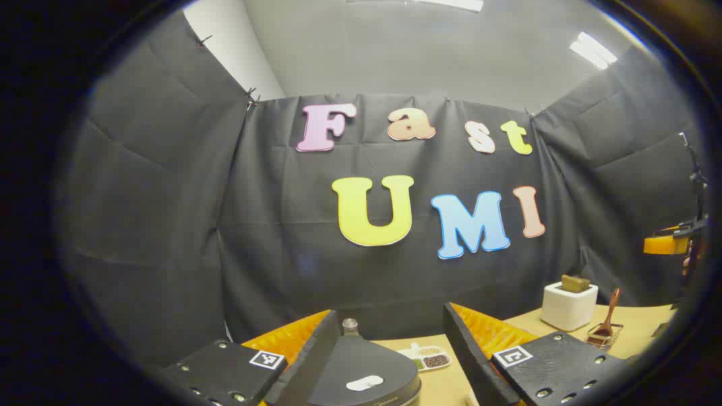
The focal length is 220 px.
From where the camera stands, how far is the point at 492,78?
1.74 m

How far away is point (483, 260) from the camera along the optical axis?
839 mm

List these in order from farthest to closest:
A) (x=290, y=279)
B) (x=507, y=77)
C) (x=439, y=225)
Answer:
(x=507, y=77), (x=439, y=225), (x=290, y=279)

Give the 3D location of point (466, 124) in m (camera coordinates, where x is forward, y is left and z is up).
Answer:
(1.040, -0.589, 0.511)

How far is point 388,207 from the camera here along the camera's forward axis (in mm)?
911

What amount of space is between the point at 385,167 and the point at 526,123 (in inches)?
45.62

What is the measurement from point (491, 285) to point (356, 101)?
1319 mm

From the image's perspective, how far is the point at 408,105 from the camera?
110.1cm

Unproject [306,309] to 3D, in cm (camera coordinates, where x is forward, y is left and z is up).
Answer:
(75.1, 23.3, -48.2)

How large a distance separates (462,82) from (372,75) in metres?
1.04

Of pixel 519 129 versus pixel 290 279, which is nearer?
pixel 290 279

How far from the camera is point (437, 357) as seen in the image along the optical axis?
491 millimetres

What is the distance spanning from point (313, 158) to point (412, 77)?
1871 millimetres

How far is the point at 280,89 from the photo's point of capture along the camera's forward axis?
7.156 ft

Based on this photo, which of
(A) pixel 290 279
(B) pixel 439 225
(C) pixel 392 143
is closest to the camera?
(A) pixel 290 279

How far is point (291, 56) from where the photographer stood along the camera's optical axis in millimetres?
1765

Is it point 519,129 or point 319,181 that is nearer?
point 319,181

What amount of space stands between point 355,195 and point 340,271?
0.36 metres

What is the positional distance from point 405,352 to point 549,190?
1.25 meters

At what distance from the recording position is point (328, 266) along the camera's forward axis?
819 mm

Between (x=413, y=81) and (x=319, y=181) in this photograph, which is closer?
(x=319, y=181)

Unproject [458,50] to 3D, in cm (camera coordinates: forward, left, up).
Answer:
(150.1, -93.2, 180.1)

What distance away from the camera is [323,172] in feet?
3.13
